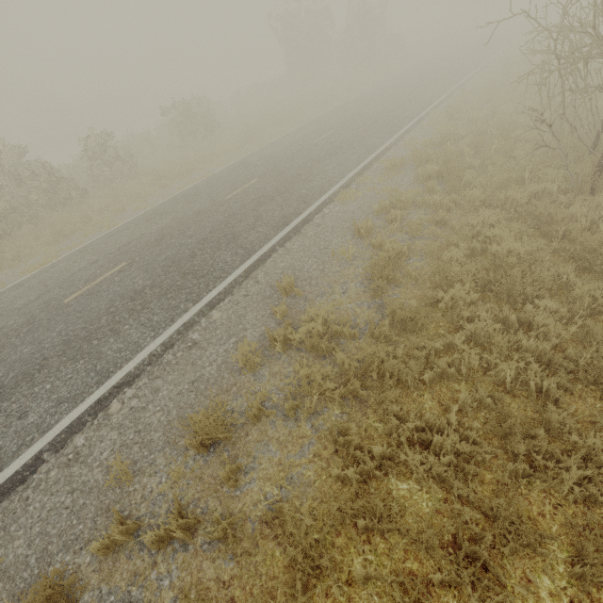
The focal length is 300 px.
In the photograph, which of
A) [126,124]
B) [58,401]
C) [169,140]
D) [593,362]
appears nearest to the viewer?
[593,362]

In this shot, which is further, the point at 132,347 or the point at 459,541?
the point at 132,347

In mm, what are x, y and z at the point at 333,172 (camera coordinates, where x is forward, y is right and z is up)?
(10625, 1112, 4532)

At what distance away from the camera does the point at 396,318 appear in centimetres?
493

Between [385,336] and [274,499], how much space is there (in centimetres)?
279

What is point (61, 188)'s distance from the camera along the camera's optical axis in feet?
48.3

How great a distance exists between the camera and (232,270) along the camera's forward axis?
7.14m

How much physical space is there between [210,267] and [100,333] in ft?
8.89

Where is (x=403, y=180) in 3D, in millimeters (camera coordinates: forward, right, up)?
(9359, 3173, 3758)

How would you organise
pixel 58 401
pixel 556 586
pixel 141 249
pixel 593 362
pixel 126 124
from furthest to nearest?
pixel 126 124 > pixel 141 249 > pixel 58 401 > pixel 593 362 > pixel 556 586

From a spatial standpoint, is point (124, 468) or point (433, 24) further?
point (433, 24)

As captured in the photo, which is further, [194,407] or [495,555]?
[194,407]

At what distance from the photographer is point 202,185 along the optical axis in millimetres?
12922

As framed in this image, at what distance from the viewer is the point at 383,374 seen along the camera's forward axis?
4438 millimetres

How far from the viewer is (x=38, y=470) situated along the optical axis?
14.3 ft

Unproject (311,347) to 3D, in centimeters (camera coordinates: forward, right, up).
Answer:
(489, 16, -74)

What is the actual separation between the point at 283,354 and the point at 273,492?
203cm

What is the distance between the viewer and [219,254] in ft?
25.5

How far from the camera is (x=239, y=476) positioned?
3744 mm

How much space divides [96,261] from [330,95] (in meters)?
23.4

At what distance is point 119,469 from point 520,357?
17.8ft

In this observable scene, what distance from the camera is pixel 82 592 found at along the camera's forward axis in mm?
3047
